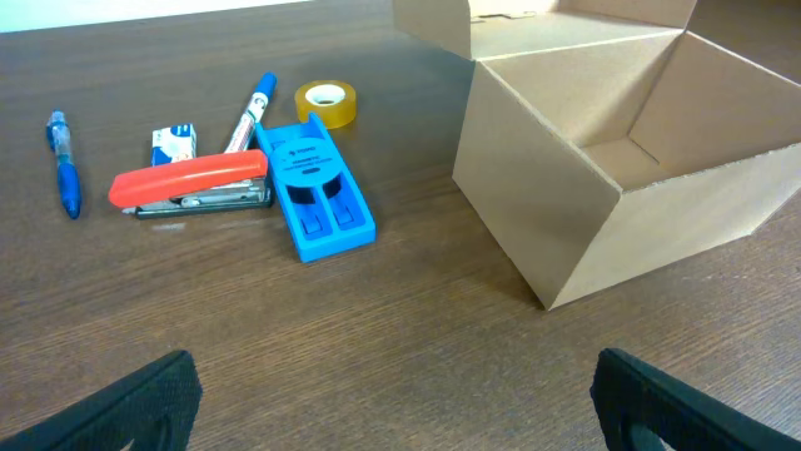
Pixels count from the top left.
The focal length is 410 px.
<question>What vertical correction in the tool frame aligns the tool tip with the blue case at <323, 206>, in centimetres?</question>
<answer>It's 3.6 cm down.</answer>
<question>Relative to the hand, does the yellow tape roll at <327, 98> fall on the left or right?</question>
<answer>Left, no doubt.</answer>
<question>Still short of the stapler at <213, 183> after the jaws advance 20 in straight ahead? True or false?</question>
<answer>false</answer>
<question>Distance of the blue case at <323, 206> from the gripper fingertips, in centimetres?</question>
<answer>Estimated at 19.3 cm.</answer>
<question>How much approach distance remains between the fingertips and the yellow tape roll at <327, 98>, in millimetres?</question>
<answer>It's 315 mm.</answer>
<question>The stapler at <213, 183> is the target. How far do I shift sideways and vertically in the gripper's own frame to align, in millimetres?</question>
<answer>Move the gripper 126 mm to the left and 22 mm down.</answer>
